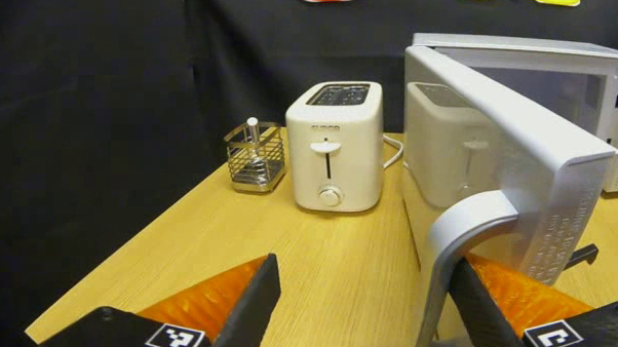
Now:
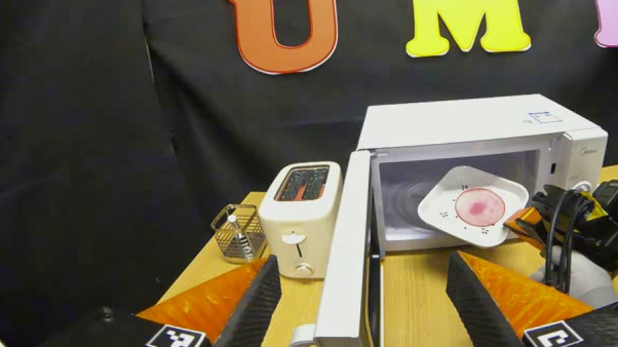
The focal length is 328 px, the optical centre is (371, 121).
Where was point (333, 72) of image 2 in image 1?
[375, 6]
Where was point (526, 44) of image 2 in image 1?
[575, 0]
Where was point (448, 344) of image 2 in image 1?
hidden
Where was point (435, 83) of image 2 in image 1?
[482, 26]
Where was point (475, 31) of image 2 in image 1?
out of view
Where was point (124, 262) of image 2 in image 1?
[117, 197]
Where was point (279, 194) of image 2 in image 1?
[311, 101]
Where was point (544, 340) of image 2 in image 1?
on the gripper
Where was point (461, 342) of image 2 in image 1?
hidden
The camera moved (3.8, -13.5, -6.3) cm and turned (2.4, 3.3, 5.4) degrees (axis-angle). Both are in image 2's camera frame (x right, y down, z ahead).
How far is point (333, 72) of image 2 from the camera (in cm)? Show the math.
Same point in image 1: (375, 6)
Lens distortion: too large to triangulate
Depth ~ 79.8 cm
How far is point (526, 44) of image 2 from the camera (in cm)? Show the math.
Same point in image 1: (575, 0)
Lens distortion: too large to triangulate
Depth ~ 78.5 cm
